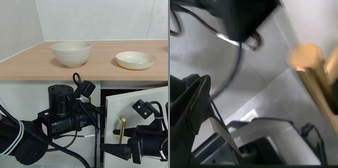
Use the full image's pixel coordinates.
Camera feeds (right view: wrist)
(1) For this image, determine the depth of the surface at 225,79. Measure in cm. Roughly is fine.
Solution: 93 centimetres.
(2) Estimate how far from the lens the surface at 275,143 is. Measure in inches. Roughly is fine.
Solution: 25 inches.
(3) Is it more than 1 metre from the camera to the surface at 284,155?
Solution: No.
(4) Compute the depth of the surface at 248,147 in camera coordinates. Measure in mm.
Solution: 645 millimetres.
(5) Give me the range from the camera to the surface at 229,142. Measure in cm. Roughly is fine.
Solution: 46 centimetres.
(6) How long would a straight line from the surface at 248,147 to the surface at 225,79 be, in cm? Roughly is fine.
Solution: 43 centimetres.
